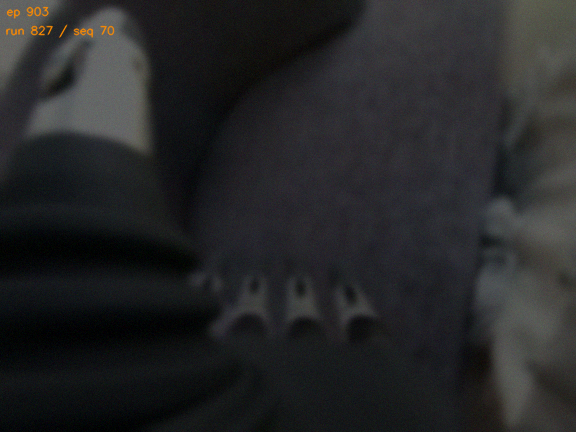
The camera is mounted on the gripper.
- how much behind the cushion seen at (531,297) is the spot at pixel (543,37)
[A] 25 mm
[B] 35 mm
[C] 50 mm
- C
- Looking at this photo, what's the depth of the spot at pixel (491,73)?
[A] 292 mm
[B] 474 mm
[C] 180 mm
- A
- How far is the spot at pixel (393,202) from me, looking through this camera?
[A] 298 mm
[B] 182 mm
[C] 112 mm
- A
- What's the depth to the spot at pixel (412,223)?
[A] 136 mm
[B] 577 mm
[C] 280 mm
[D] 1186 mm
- C
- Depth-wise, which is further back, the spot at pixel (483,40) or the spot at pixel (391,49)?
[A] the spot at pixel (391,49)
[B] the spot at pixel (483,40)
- A
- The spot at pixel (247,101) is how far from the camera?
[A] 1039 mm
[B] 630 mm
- B
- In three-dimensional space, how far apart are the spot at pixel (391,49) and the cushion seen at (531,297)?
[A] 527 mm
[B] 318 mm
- B
